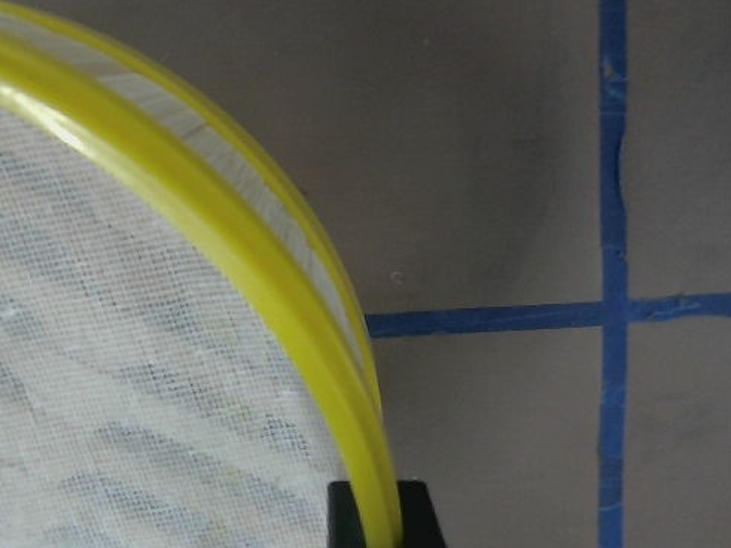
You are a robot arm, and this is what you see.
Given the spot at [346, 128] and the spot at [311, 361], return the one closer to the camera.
The spot at [311, 361]

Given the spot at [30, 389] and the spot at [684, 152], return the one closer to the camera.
The spot at [30, 389]

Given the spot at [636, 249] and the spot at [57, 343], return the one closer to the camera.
The spot at [57, 343]

